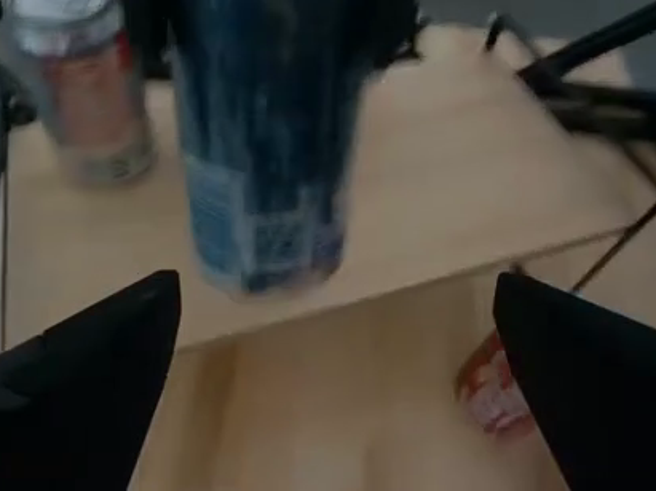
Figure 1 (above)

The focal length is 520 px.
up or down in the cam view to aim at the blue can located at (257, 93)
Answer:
up
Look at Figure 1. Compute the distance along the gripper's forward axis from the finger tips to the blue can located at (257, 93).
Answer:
roughly 2.3 cm
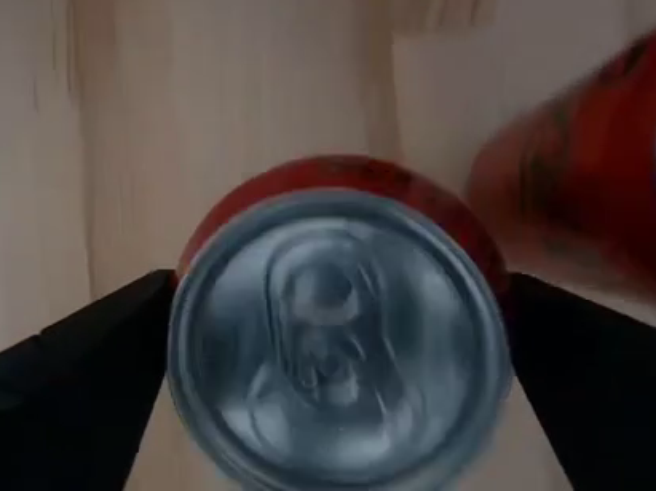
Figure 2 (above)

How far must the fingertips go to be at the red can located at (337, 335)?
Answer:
roughly 2.3 cm
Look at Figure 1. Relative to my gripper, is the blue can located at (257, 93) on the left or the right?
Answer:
left
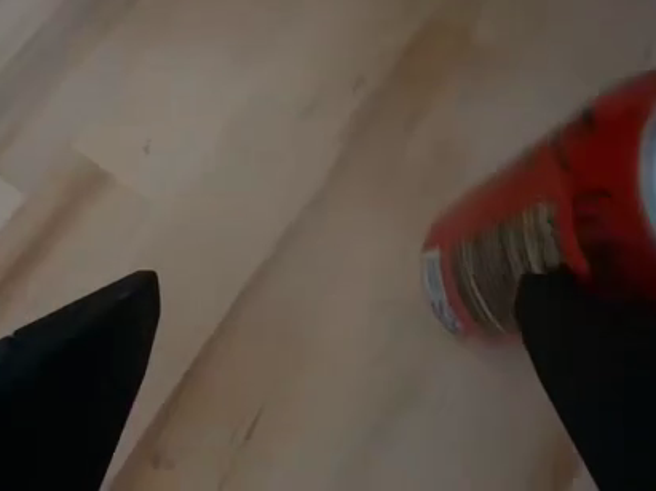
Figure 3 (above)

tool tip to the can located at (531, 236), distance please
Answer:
roughly 4.3 cm
